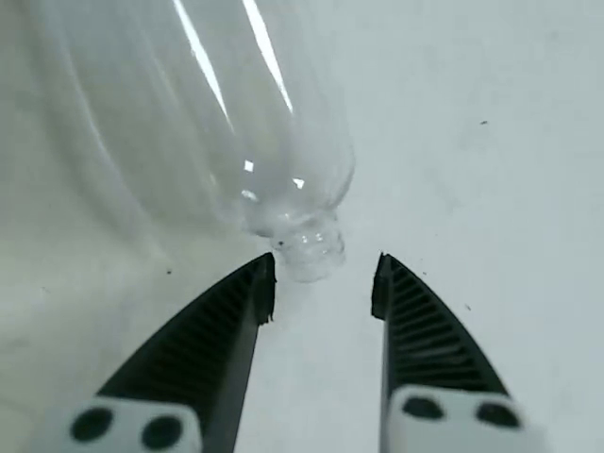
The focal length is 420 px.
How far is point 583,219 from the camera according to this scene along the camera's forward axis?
0.176 metres

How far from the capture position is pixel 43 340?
0.132m

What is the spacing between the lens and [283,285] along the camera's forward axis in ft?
0.484

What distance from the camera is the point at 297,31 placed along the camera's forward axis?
13.1 centimetres

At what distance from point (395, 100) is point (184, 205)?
0.078m

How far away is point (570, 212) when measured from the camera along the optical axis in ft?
0.568

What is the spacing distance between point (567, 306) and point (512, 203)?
57mm

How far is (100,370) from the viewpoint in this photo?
0.137 m

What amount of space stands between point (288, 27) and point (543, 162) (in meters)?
0.108

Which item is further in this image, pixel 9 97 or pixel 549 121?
pixel 549 121

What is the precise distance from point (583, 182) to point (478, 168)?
0.050 metres

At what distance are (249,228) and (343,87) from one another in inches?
2.18

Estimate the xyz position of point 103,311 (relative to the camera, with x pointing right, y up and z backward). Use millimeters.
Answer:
(-65, -27, -135)

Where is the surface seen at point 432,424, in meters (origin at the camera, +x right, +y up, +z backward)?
(0.021, -0.035, -0.075)

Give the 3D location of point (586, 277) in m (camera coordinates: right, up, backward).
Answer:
(0.118, -0.022, -0.182)

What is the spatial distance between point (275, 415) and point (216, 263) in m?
0.062

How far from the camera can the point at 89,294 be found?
13.3cm

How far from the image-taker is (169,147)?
0.129m

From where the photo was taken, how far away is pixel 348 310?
0.156 m

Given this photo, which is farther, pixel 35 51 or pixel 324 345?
pixel 324 345
